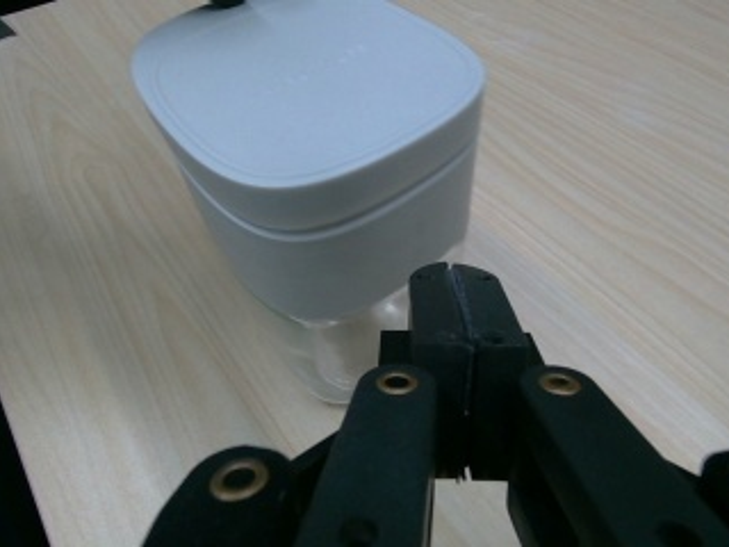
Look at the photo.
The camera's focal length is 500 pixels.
(1) How long would a straight line from point (x=69, y=297) to point (x=254, y=397) be? [cm] Reply in plain English.
Solution: Roughly 10.2 cm in a straight line.
(2) I want to know how far point (x=721, y=105) is from point (x=588, y=263). [cm] Reply in plain English.
Solution: Around 16.1 cm.
(3) Of point (x=506, y=178) and point (x=254, y=397), which is a longer way from the camera? Reply in plain English.
Solution: Point (x=506, y=178) is the more distant one.
(4) What is the depth value of point (x=474, y=349)? [cm] Reply in plain English.
Solution: Maybe 7.9 cm.
(5) Between point (x=721, y=105) and point (x=69, y=297), which is further from where the shot was taken? Reply in plain English.
Solution: I'd go with point (x=721, y=105).
(6) Which is further into the scene, point (x=588, y=263) or point (x=219, y=64)? Reply in plain English.
Solution: Point (x=588, y=263) is further away.
